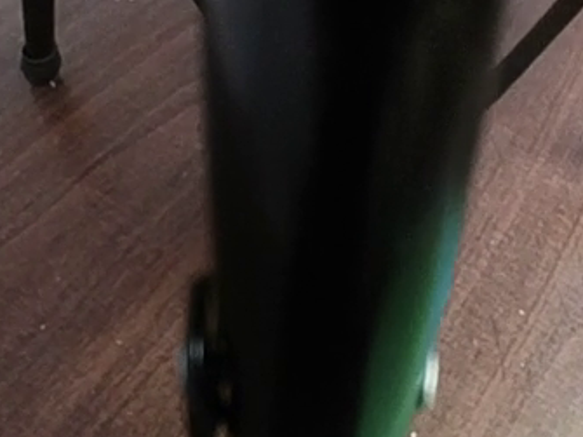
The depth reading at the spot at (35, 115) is 243 mm.
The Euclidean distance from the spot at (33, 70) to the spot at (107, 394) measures 157 mm.
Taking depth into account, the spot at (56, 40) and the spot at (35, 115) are 52 mm apart.
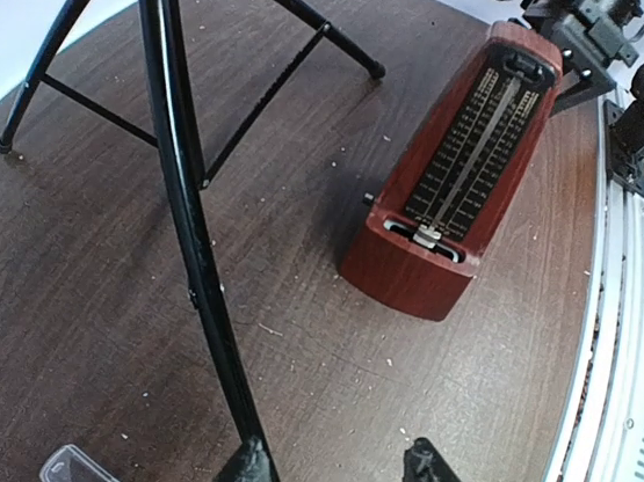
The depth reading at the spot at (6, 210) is 292 mm.
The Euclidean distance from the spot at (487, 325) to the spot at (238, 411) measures 210 mm.
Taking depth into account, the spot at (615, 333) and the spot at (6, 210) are 600 mm apart.
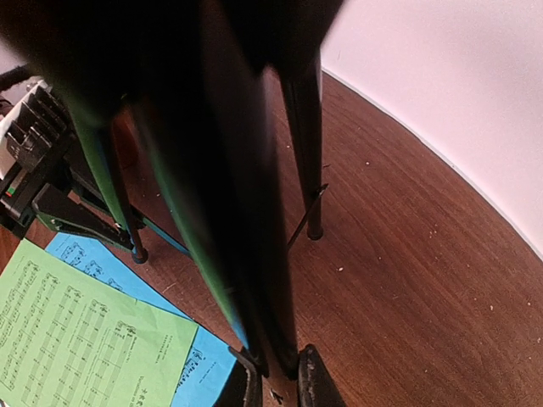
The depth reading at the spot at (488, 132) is 368 mm.
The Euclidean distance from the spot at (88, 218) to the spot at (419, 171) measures 438 mm.
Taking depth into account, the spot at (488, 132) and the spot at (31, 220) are 568 mm apart.
